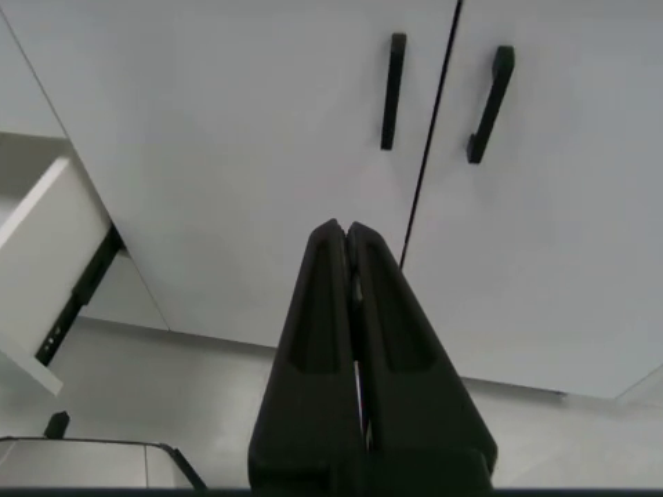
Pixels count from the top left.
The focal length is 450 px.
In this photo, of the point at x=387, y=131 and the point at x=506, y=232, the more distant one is the point at x=506, y=232.
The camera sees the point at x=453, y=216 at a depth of 47.1 centimeters.
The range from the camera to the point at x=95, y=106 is 43.1 centimeters.
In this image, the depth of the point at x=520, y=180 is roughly 42.4 centimeters.
